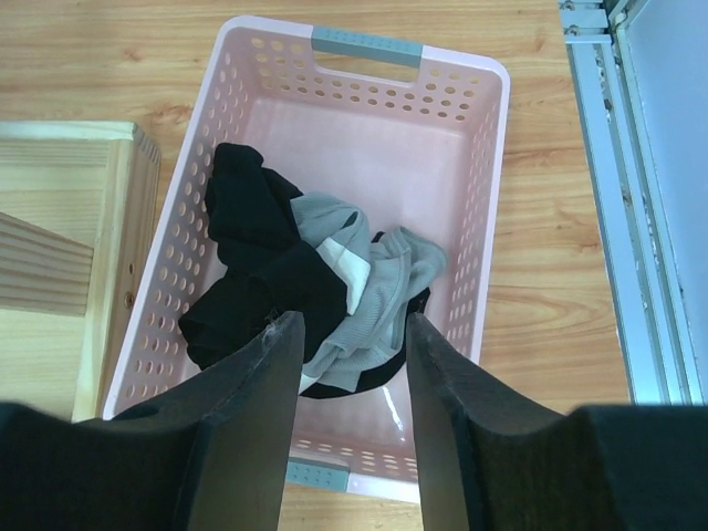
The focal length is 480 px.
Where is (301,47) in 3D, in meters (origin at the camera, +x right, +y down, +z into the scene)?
(-0.038, -0.159, 0.347)

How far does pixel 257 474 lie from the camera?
9.1 centimetres

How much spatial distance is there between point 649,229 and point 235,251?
1.198ft

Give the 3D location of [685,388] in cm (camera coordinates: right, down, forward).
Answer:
(28.6, 10.7, 39.6)

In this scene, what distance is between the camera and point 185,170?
31.4 centimetres

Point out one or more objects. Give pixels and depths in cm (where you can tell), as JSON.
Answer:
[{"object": "pink basket", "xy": [413, 155], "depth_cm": 40.3}, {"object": "metal rail", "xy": [601, 166], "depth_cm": 41.9}, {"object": "black underwear", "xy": [254, 266]}]

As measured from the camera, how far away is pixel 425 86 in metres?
0.361

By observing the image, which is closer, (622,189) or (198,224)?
(198,224)

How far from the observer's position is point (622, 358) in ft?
1.193

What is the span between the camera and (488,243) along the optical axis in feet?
0.978

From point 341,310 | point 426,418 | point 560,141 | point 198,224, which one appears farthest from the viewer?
point 560,141

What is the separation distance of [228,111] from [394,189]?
144 mm

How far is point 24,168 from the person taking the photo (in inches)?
15.51

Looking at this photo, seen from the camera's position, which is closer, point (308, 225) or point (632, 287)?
point (308, 225)

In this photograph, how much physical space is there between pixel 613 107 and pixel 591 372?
0.830 feet

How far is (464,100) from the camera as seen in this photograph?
36.4cm

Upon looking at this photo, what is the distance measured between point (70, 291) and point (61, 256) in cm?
2.4

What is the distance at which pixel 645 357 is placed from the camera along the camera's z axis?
0.378m
